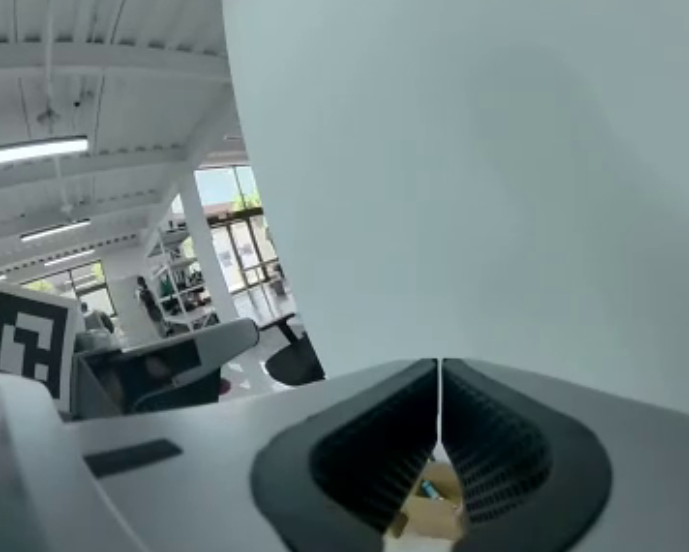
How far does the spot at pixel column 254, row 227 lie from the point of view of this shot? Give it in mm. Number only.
5999
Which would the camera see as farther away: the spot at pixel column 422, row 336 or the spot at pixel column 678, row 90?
spot at pixel column 422, row 336
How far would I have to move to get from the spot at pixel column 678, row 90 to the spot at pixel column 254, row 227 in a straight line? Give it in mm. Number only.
6278
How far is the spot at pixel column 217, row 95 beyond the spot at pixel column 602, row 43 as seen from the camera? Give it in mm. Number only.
2818
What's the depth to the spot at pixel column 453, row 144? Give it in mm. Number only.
543
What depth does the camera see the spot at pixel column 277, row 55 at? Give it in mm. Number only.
850
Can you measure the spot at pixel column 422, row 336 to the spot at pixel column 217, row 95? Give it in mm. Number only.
3614
